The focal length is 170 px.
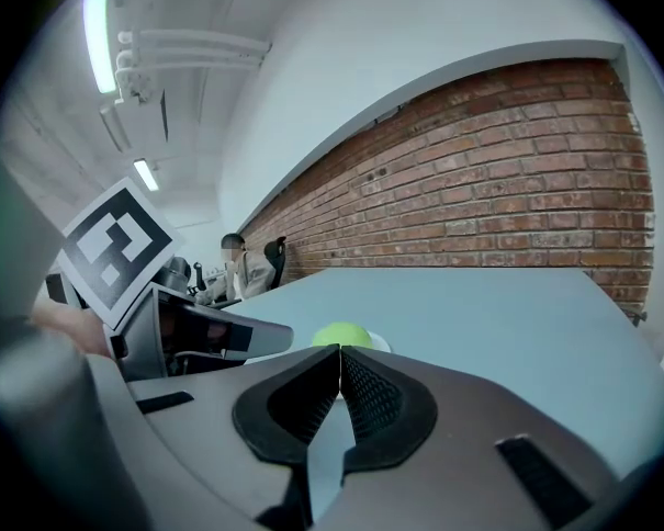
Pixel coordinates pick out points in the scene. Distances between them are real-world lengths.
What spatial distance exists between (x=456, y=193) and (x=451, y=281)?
1.010 feet

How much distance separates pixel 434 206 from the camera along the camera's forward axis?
53.4cm

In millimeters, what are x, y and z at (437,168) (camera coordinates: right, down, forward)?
(377, -352, 480)

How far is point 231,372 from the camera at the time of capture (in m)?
0.064

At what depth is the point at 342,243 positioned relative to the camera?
0.958 meters

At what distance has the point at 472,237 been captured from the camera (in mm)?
457

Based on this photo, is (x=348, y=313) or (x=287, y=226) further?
(x=287, y=226)

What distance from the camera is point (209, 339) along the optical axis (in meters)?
0.089

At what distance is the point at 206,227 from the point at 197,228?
257 mm

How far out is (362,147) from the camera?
2.214ft

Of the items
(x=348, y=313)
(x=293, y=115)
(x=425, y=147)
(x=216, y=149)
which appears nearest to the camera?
(x=348, y=313)

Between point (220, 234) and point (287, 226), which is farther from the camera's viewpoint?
point (220, 234)

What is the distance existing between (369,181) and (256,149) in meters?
1.218

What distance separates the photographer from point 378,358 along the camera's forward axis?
0.086 meters

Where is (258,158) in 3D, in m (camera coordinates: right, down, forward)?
(-0.663, -0.945, 1.260)

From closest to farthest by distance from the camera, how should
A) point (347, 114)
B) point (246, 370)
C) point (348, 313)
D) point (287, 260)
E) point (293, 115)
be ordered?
1. point (246, 370)
2. point (348, 313)
3. point (347, 114)
4. point (293, 115)
5. point (287, 260)

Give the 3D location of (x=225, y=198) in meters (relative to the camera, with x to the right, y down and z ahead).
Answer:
(-2.008, -1.253, 2.703)

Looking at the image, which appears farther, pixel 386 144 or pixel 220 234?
pixel 220 234

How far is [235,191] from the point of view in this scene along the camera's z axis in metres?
2.061

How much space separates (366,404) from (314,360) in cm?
3.7

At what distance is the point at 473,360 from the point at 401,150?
719 mm

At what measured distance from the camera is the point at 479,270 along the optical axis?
44.2cm

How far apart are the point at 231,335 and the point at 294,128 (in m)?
1.114
